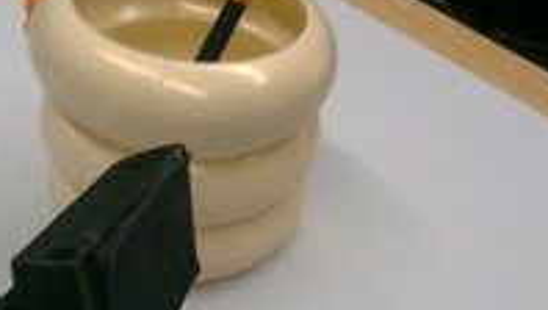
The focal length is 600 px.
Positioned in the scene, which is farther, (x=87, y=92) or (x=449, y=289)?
(x=449, y=289)

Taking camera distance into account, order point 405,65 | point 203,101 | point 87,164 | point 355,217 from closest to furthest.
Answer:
point 203,101
point 87,164
point 355,217
point 405,65

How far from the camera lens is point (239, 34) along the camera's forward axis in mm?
260

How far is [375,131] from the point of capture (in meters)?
0.330

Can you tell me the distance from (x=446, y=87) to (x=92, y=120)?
248 millimetres

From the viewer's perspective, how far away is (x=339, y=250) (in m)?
0.264

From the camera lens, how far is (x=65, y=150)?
0.689 feet

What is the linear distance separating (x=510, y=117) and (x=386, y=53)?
0.299 feet

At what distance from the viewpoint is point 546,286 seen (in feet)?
0.862

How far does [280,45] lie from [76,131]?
8.8 cm

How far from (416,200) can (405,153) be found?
3.6cm

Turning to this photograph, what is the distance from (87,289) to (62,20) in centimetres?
14.1

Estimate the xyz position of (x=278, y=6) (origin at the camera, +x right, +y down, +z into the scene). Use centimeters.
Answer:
(0.2, -5.8, 24.0)

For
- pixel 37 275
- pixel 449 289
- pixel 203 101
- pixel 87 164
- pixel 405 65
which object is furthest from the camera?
pixel 405 65

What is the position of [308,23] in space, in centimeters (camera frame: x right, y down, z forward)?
(1.2, -4.5, 20.7)

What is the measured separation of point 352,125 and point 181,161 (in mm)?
243

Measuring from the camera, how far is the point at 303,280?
249 millimetres

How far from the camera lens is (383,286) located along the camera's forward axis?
0.828 feet

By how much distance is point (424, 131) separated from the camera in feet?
1.103

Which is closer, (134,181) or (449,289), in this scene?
(134,181)

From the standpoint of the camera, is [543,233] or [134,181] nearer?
[134,181]

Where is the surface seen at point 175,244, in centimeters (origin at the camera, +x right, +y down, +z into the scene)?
(-1.5, 1.4, 9.4)

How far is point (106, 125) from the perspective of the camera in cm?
19.1
